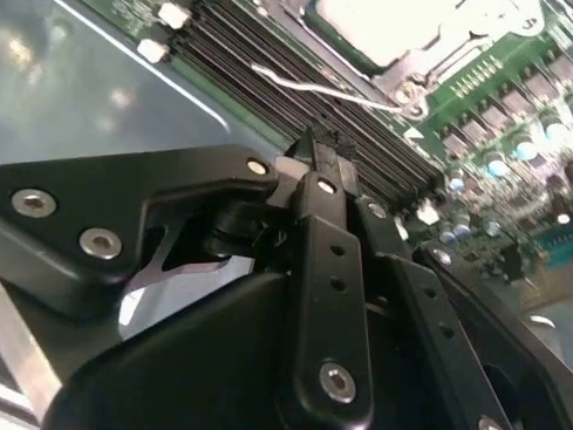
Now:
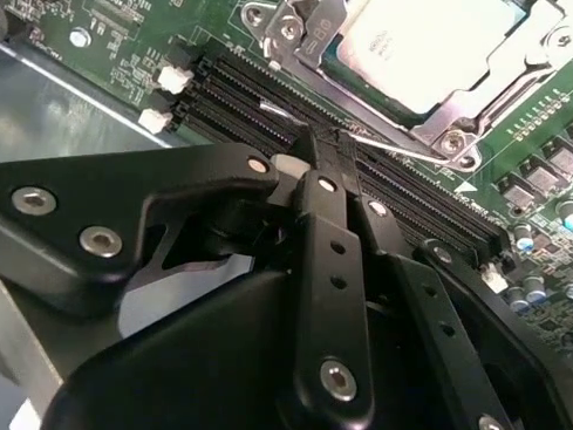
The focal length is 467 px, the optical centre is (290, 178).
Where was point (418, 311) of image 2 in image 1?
on the gripper
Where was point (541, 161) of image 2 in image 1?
[475, 115]
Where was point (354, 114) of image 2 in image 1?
[326, 61]
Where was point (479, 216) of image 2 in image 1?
[422, 159]
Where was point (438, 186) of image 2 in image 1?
[392, 131]
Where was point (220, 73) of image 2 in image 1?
[215, 14]
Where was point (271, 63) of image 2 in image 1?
[259, 10]
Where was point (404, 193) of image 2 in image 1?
[365, 136]
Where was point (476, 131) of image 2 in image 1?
[425, 86]
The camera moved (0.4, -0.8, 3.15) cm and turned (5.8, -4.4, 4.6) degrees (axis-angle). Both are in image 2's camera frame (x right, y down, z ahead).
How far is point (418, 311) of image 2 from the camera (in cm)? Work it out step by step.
In image 1: it moves with the camera, so can't triangulate
Depth by eye ≈ 8.5 cm
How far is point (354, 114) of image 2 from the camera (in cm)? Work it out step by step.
In image 1: (326, 61)
Lens distortion: small
With the camera's turn undone = (326, 61) rotated by (-5.8, 4.4, -4.6) degrees = (354, 106)
Shift in y = 106 - 114 = -8 px, too small to triangulate
Depth by eye ≈ 17.2 cm
